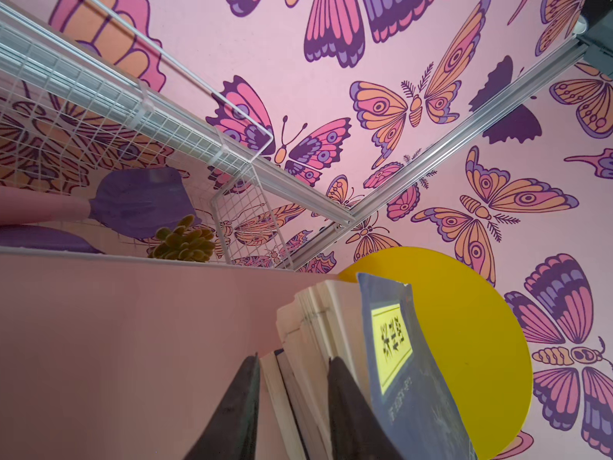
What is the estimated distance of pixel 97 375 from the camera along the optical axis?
0.088 metres

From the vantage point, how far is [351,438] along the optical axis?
69mm

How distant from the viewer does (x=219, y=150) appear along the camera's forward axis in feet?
0.921

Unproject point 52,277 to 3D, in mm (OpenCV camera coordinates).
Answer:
(-95, 17, 93)

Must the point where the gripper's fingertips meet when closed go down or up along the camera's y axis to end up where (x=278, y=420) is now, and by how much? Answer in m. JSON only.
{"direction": "down", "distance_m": 0.044}

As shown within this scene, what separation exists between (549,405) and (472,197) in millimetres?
370

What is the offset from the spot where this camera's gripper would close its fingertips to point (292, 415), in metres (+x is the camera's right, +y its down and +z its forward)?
(-0.004, 0.040, 0.037)

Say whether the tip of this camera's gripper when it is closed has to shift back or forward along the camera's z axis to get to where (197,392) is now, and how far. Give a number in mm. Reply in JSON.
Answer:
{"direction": "forward", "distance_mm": 17}

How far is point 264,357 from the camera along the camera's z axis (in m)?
0.147

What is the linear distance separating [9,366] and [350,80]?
0.390m

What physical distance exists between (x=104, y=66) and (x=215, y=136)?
0.105m

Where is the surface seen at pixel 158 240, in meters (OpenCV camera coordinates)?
(-0.131, 0.009, 0.223)

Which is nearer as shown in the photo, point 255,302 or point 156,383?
point 156,383

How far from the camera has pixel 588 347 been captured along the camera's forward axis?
18.11 inches

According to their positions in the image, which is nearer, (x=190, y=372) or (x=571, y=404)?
(x=190, y=372)

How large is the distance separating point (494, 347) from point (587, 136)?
1.661 feet

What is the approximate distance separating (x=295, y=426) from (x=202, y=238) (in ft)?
0.538

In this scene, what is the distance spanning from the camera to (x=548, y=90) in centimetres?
53.4

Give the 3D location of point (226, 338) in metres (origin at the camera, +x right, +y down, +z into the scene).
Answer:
(-0.045, 0.056, 0.142)

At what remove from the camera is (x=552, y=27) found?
0.461 meters

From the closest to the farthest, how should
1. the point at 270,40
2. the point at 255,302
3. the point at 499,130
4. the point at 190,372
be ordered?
the point at 190,372 → the point at 255,302 → the point at 270,40 → the point at 499,130

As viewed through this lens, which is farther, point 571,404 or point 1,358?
point 571,404

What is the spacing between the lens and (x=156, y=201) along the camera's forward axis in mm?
245

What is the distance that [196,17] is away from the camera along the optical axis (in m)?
0.215

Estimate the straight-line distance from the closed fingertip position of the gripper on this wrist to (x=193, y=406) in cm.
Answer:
5.1

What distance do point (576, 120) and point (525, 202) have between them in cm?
16.6

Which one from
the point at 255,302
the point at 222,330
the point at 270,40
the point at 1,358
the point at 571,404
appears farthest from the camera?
the point at 571,404
